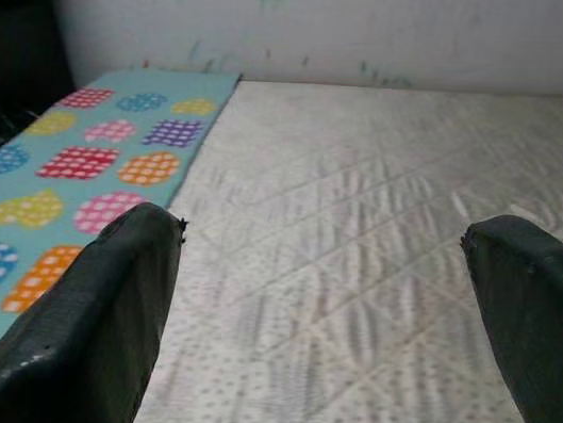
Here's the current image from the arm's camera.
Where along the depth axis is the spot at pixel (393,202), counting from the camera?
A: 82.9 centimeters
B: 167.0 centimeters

A

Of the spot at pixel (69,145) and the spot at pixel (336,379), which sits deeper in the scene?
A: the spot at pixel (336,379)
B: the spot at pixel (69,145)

B

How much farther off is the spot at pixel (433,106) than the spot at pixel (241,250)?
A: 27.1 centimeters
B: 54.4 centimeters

B

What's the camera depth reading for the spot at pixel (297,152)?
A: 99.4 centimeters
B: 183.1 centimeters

A

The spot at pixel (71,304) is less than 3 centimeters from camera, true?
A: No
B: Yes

A

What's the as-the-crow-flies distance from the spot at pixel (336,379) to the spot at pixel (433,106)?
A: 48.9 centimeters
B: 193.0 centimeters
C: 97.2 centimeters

C

